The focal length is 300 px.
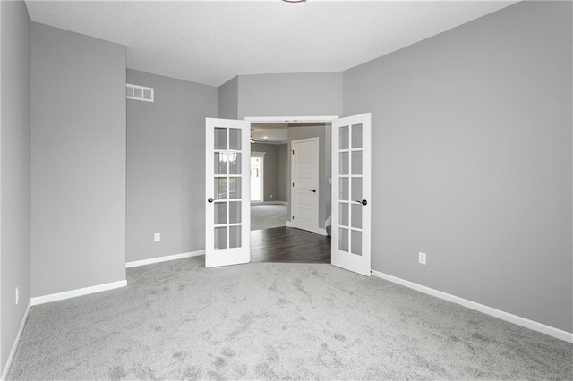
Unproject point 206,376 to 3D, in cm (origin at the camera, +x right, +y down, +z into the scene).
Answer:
(-50, 117, 189)

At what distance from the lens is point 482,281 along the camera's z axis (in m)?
2.86

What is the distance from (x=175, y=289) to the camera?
3.36m

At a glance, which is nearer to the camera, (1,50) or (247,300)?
(1,50)

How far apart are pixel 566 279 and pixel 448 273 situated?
3.04 ft

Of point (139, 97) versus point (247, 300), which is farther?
point (139, 97)

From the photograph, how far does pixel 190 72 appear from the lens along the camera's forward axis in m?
4.38

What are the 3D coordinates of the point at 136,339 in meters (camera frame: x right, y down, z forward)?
(-1.15, 1.15, 2.31)

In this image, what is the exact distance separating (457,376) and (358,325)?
2.62 feet

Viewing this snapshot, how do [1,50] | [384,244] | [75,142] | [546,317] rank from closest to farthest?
[1,50], [546,317], [75,142], [384,244]

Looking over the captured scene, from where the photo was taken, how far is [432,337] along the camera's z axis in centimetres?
236

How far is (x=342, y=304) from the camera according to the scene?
2.98 m

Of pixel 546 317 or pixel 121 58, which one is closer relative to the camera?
pixel 546 317

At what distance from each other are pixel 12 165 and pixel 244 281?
2.43 metres

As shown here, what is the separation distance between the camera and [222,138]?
4234mm

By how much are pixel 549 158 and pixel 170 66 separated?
14.2ft

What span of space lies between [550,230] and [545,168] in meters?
0.50

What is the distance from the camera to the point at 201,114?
486 centimetres

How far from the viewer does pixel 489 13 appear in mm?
2771

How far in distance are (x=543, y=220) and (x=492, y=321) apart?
3.20 feet

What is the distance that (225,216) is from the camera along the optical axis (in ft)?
14.2

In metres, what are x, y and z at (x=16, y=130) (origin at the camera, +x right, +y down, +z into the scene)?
(-2.05, -0.46, 2.29)

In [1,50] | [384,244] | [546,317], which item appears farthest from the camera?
[384,244]
